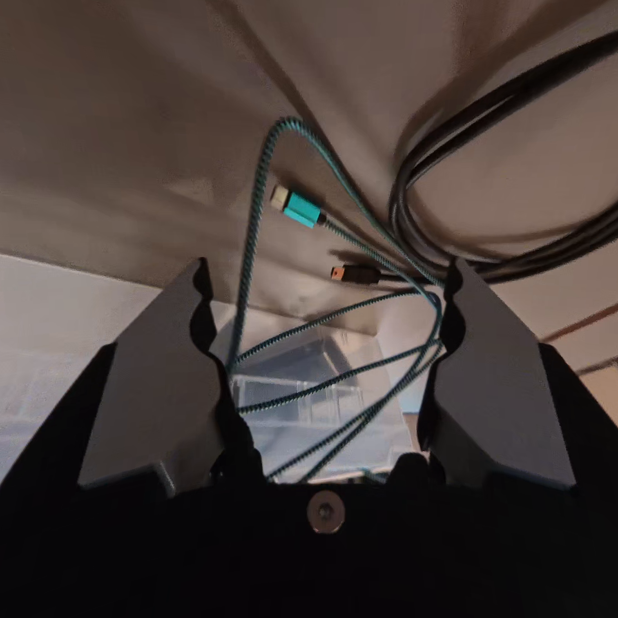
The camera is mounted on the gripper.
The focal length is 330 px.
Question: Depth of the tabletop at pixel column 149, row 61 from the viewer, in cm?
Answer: It's about 9.8 centimeters away.

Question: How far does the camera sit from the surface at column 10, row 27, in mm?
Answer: 89 millimeters.

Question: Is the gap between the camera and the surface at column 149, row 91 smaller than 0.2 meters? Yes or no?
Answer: Yes

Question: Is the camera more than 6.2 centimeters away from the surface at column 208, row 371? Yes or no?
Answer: Yes

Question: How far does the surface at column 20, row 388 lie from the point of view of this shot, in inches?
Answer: The depth is 5.8 inches.

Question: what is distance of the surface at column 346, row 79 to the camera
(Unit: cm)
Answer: Close to 10.4 centimeters.

